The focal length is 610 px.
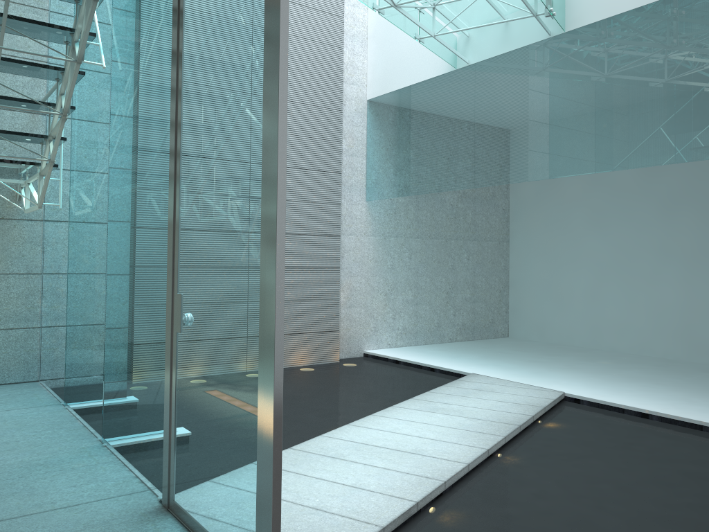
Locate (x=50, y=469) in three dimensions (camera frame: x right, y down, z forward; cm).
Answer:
(-134, 99, 270)

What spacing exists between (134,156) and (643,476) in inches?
109

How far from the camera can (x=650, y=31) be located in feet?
13.2

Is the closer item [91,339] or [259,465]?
[259,465]

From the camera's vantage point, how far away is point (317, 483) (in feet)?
8.44

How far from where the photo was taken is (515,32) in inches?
194

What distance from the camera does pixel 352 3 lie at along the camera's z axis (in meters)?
6.42

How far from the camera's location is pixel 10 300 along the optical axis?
452 cm

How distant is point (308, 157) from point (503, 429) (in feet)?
10.8

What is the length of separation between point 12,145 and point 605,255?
5.78m

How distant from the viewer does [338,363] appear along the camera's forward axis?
235 inches

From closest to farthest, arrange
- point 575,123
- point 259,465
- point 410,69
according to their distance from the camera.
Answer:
point 259,465 < point 575,123 < point 410,69

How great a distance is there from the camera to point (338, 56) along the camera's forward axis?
20.0ft

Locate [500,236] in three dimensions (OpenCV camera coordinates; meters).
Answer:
(1.83, -0.10, 7.72)

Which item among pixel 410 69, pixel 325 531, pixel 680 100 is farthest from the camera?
pixel 410 69

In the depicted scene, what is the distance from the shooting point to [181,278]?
88.5 inches

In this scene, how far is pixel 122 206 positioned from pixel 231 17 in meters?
1.31

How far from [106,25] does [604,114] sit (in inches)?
127

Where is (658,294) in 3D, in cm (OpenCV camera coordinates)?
(310, 51, 624)

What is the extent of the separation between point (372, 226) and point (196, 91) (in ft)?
14.6

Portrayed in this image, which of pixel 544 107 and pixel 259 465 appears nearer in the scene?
pixel 259 465

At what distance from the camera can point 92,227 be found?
338cm

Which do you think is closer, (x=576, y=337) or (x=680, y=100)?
(x=680, y=100)
